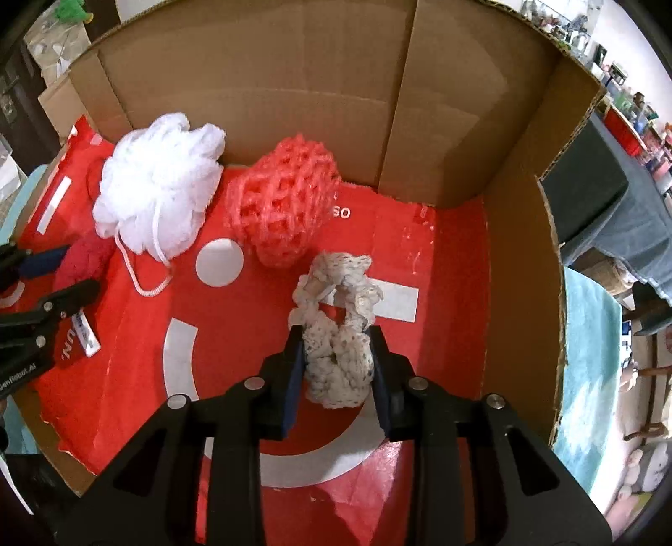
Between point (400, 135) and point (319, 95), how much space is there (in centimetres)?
4.8

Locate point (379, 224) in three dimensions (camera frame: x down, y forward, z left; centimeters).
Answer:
(-2.8, 16.1, -2.9)

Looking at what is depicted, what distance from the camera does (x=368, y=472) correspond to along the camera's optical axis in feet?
0.34

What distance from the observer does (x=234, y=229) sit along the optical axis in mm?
103

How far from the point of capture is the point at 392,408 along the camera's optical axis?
0.07 metres

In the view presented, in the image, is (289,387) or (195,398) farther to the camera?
(195,398)

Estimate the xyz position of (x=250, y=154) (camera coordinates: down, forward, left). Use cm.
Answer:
(-7.9, 16.1, 5.8)

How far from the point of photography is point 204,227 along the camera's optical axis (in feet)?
0.51

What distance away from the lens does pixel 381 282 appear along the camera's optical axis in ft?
0.48

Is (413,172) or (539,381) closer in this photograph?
(539,381)

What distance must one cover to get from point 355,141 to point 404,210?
57 millimetres

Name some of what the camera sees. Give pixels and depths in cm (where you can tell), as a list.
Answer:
- pouf (158, 184): 11.4 cm
- ball (281, 206): 10.3 cm
- dark table (621, 201)
- cream lace scrunchie (336, 335)
- box (461, 106): 9.5 cm

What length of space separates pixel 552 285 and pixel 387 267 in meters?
0.09

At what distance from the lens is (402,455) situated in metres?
0.11

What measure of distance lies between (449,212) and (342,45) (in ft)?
0.40

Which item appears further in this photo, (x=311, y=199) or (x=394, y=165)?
(x=394, y=165)

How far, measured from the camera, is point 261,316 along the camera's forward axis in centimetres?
13.6

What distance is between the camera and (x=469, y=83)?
8.3 cm
